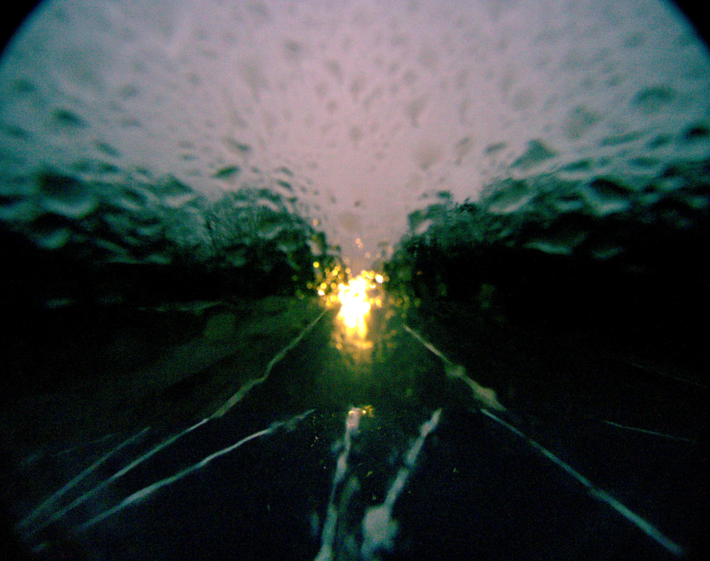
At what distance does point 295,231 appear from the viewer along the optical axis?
5022 centimetres

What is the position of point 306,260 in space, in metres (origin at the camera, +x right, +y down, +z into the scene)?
(-11.90, -5.55, 59.77)

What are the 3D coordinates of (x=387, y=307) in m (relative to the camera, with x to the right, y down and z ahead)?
(1.93, 1.51, 15.41)

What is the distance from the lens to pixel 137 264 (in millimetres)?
12201

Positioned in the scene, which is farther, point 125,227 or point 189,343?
point 125,227

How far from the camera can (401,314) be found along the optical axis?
12575 mm

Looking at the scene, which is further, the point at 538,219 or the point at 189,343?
the point at 538,219

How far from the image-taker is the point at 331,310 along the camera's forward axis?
49.2 ft

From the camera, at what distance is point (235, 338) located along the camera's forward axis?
8518mm

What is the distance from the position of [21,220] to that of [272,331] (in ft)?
199

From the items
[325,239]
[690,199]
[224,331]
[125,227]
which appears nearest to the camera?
[224,331]

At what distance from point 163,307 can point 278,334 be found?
20353 millimetres

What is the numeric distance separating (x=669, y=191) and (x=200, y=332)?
3052 cm

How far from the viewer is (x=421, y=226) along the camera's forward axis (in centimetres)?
4314

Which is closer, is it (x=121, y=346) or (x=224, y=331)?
(x=121, y=346)

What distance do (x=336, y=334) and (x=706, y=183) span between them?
24555 mm

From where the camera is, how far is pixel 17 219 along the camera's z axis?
39644 millimetres

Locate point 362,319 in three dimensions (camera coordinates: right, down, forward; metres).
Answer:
(0.27, 1.59, 11.04)

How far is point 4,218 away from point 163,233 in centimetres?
2506

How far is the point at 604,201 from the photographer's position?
77.0 feet

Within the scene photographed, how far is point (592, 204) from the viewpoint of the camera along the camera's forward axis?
79.4ft

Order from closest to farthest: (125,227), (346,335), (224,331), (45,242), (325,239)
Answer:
1. (346,335)
2. (224,331)
3. (125,227)
4. (45,242)
5. (325,239)

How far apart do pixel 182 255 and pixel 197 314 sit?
200ft
